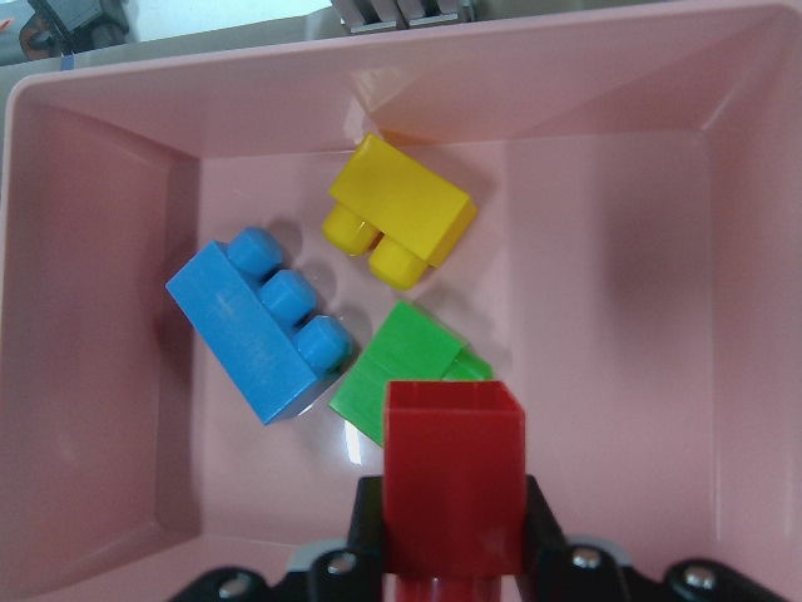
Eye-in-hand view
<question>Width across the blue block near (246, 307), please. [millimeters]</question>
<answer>59</answer>
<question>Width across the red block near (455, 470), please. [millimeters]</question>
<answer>32</answer>
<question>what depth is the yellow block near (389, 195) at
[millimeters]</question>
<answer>279</answer>
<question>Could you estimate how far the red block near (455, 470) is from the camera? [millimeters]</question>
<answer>131</answer>
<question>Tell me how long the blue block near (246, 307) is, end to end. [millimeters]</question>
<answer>95</answer>
